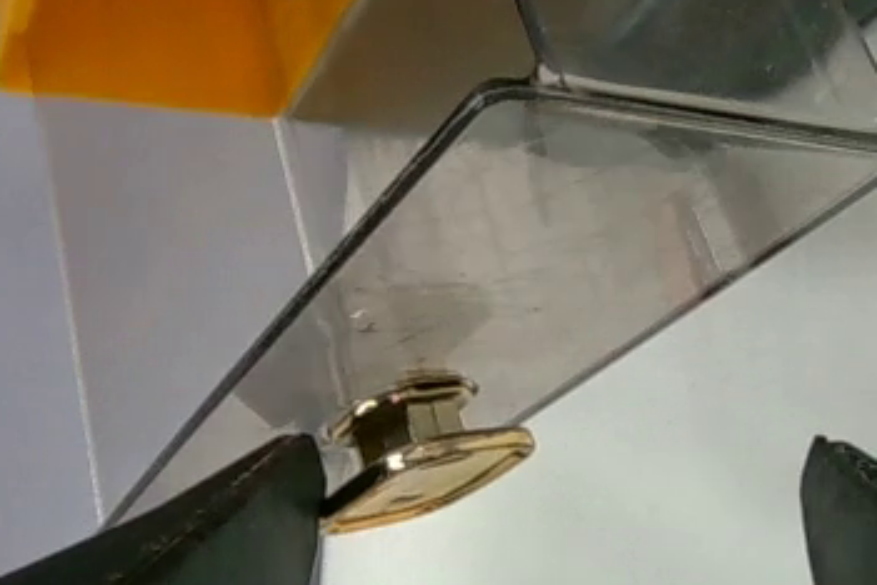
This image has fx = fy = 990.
Measure the sideways offset of the gold knob at 426,458 from the jaws. Report lengths in centimeters. Number only. Count right as positive. -1.8
